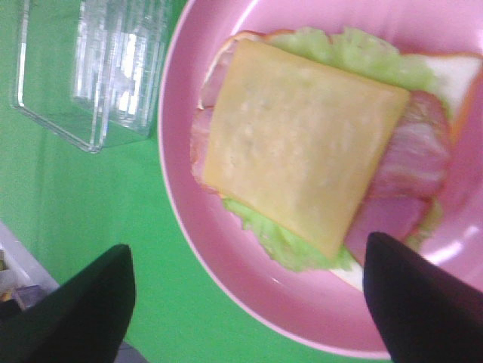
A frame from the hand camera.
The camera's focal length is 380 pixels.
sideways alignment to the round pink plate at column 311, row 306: 3.8 centimeters right
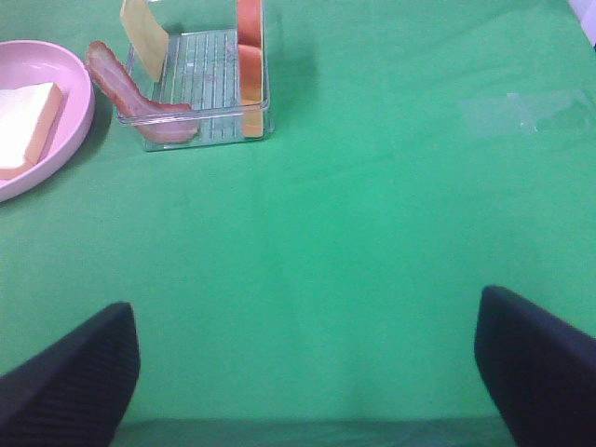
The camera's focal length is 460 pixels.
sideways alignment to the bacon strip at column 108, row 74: 15.0 centimeters left
